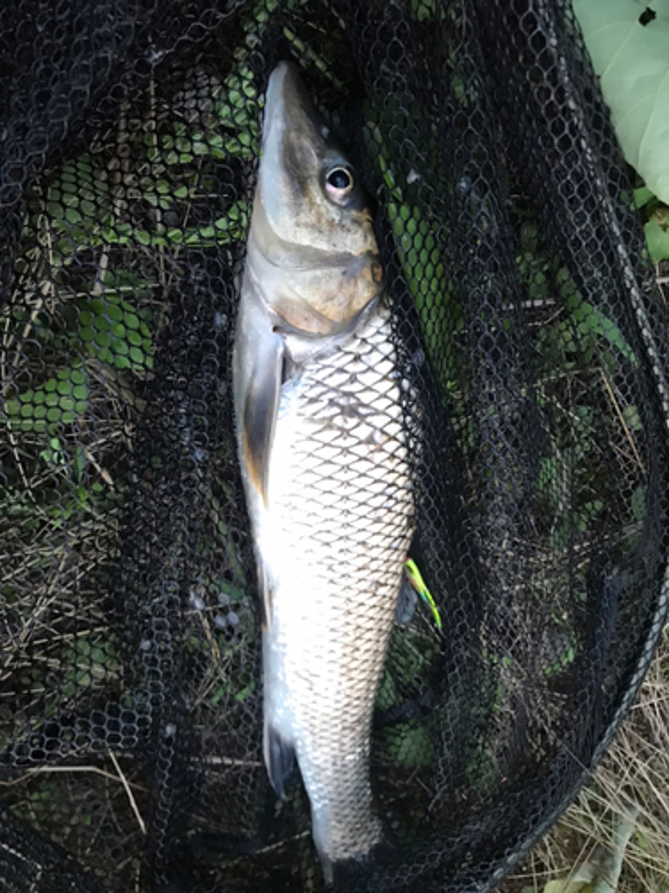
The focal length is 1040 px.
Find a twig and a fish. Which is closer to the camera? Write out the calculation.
Twig: pixel (129, 793), depth ≈ 54.3 cm
Fish: pixel (320, 463), depth ≈ 47.0 cm
Depths: 47.0 < 54.3
Closer: fish
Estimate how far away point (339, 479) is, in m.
0.47
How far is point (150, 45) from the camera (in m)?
0.43
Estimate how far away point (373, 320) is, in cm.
47.0
